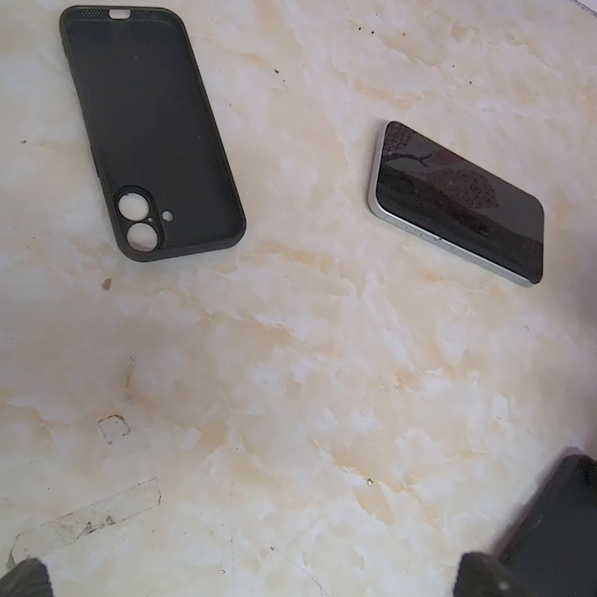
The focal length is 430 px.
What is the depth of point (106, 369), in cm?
21.6
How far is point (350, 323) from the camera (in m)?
0.263
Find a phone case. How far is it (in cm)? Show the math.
Position in the image: (156, 143)
Endpoints: (90, 144), (211, 109)
Apparent size = √((211 − 90)² + (144 − 109)²) = 126 px
Actual size ≈ 7.5 cm
Distance = focal length × actual size ÷ apparent size = 430 × 7.5 ÷ 126 = 25.6 cm
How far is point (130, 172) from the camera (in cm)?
24.0
